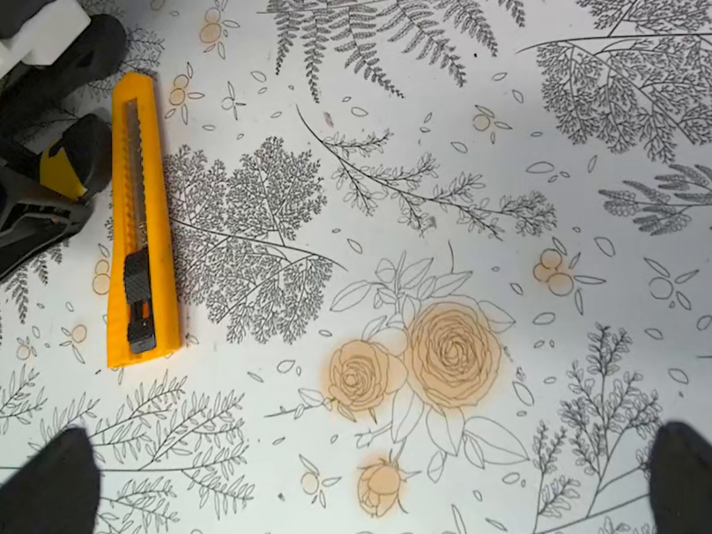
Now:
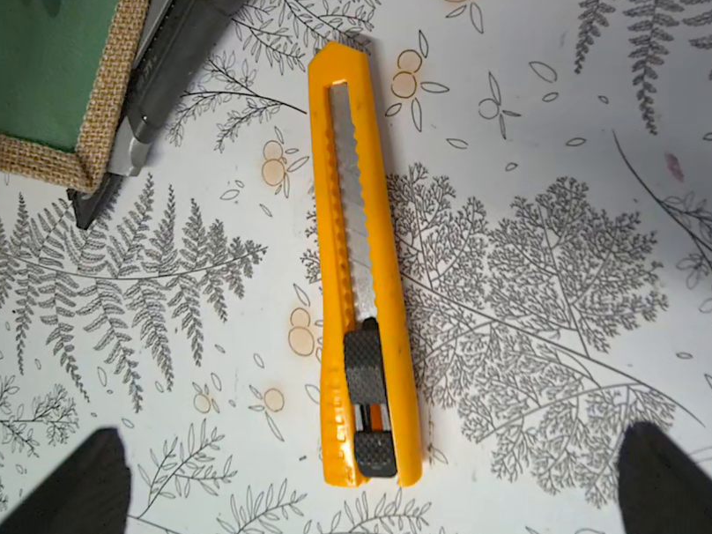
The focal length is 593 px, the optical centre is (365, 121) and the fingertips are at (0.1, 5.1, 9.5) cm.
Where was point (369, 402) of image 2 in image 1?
[137, 300]
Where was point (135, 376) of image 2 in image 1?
out of view
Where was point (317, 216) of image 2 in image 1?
[114, 191]
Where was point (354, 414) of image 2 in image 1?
[128, 313]
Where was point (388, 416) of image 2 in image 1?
[151, 309]
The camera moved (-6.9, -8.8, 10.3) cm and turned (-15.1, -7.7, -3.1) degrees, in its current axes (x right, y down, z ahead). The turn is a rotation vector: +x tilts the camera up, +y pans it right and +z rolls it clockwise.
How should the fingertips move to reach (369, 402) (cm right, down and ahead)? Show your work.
Match in image 1: (137, 300)
Lens distortion: small
With the camera's turn undone = (137, 300) rotated by (15.1, 7.7, 3.1) degrees = (227, 125)
Parallax in y = 125 - 402 = -277 px
Pixels from centre = 125 - 121 = 4 px
Depth = (focal length * move down - pixels from centre * move ahead) / parallax = (593 * (-8.8) - 4 * 10.3) / (-277) = (-5218.4 - 41.2) / (-277) = -5259.6 / (-277) = 19.0 cm
Right of the camera ≈ 0.1 cm
Down from the camera ≈ 8.4 cm
Offset = (right, down, depth) - fingertips = (0.1, 8.4, 19.0) - (0.1, 5.1, 9.5) = (0.0, 3.3, 9.5) cm
Between the fingers? no
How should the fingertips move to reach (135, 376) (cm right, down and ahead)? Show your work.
Match in image 1: out of view, so can't triangulate
Depth ≈ 25.0 cm
Right of the camera ≈ -9.8 cm
Down from the camera ≈ 10.1 cm
Offset = (right, down, depth) - fingertips = (-9.8, 10.1, 25.0) - (0.1, 5.1, 9.5) = (-9.9, 5.0, 15.5) cm
Between the fingers? no
